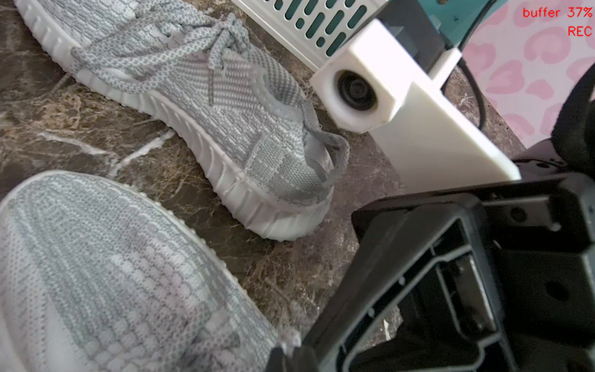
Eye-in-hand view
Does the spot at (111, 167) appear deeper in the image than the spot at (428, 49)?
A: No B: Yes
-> B
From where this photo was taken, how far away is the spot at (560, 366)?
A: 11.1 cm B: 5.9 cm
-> A
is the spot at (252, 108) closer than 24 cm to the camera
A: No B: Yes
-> B
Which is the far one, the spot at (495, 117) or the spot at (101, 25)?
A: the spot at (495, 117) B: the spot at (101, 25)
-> A
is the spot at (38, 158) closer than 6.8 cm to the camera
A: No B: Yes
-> A
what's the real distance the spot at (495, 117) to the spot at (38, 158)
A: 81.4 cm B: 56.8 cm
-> B
